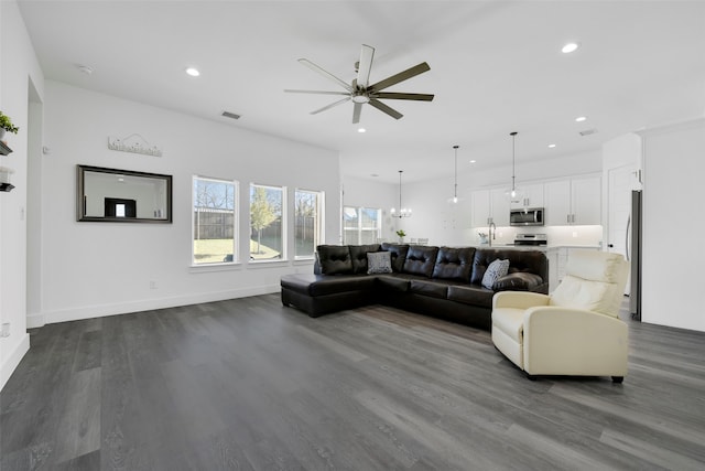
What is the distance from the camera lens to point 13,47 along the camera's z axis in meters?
2.47

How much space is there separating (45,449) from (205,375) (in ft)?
3.07

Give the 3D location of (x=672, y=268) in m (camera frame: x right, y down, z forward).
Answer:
(4.08, 0.42, 3.77)

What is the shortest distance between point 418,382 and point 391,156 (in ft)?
19.0

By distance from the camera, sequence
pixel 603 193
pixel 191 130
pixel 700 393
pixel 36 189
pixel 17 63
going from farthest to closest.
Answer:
pixel 603 193
pixel 191 130
pixel 36 189
pixel 17 63
pixel 700 393

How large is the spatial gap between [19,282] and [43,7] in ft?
8.00

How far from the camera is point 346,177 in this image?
9500 mm

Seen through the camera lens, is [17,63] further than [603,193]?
No

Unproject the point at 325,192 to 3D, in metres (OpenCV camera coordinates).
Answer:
(-0.60, -0.96, 6.59)

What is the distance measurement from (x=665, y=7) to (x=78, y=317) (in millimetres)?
7028

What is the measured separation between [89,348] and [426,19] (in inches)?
177

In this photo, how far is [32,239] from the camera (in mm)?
3615

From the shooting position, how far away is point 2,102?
7.36ft

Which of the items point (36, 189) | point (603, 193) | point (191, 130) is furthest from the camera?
point (603, 193)

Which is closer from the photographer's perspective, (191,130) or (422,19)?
(422,19)

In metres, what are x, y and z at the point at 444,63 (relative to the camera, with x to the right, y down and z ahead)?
(1.03, -1.92, 3.29)

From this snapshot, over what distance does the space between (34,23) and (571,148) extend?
8594 millimetres

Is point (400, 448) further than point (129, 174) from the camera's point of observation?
No

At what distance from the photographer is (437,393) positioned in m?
2.14

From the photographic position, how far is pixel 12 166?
252 centimetres

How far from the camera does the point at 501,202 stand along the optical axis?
317 inches

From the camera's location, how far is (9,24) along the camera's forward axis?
7.71ft

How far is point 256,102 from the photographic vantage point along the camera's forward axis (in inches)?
169
